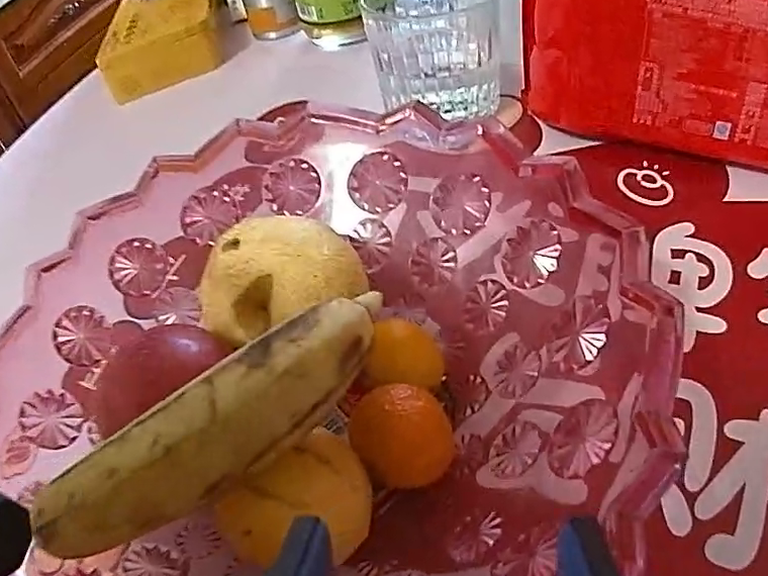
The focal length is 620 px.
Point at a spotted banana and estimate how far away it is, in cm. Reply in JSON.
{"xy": [209, 445], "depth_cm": 16.3}
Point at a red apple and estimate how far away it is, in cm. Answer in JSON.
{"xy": [159, 364], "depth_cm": 20.2}
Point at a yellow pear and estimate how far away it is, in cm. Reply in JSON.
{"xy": [280, 273], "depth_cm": 22.9}
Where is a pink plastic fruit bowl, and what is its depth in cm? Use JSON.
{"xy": [543, 283], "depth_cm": 24.2}
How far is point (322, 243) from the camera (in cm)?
23.6
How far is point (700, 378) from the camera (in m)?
0.257
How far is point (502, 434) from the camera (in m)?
0.235
